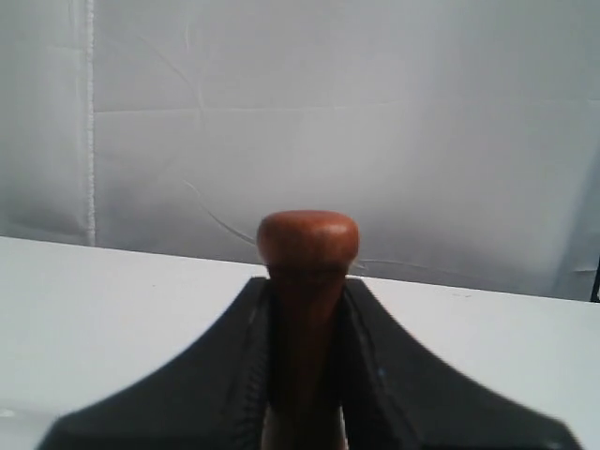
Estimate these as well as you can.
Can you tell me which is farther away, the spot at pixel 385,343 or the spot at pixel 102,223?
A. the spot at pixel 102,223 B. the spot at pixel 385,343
A
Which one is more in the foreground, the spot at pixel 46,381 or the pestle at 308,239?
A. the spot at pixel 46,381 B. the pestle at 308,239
B
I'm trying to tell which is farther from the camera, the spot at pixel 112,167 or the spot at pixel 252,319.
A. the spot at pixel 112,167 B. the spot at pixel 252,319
A
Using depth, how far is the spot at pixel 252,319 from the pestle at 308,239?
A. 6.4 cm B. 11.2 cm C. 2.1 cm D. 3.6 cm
C
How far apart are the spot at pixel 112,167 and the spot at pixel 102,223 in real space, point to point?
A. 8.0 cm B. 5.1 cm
A
